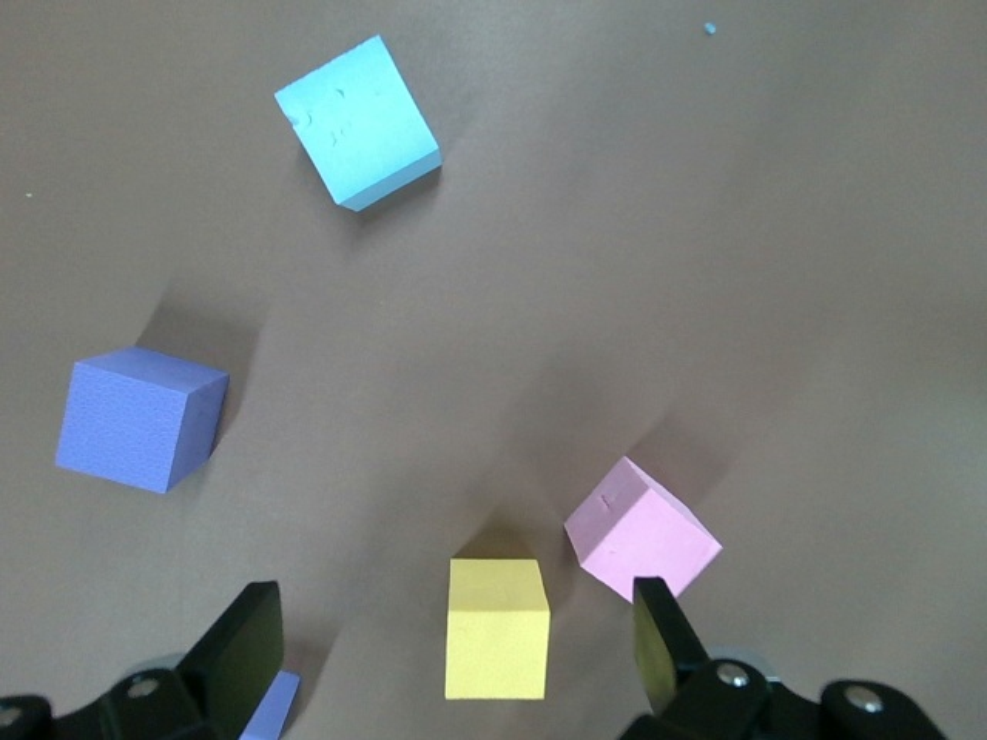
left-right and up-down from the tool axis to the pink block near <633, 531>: right by 0.09 m, then down by 0.05 m
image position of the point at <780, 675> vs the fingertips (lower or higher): lower
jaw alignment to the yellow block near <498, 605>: right by 0.01 m, then down by 0.10 m
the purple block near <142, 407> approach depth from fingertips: 0.16 m
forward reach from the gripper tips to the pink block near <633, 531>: 0.18 m
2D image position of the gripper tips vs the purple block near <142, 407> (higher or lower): lower
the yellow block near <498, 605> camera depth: 0.36 m
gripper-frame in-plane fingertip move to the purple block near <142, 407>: left by 0.18 m, then up by 0.02 m
